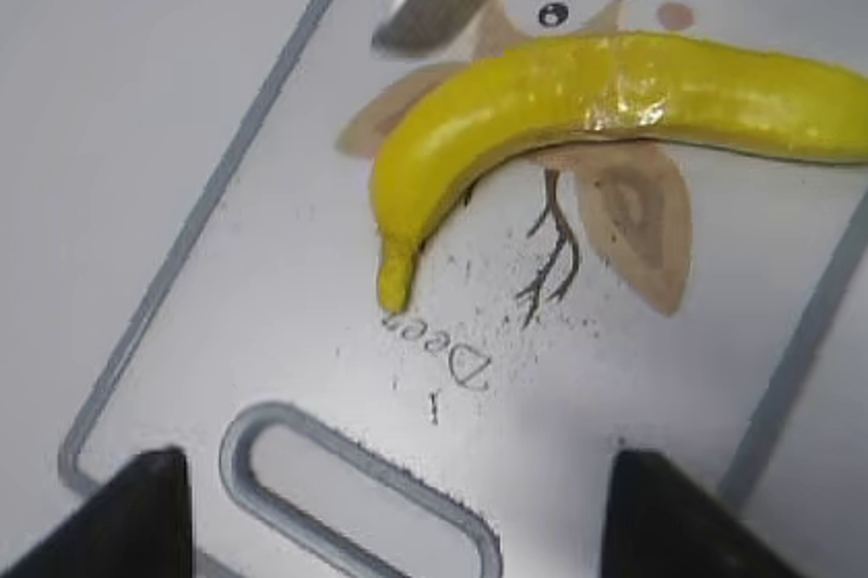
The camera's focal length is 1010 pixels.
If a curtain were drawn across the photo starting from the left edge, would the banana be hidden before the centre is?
no
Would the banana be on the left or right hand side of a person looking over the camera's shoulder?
right
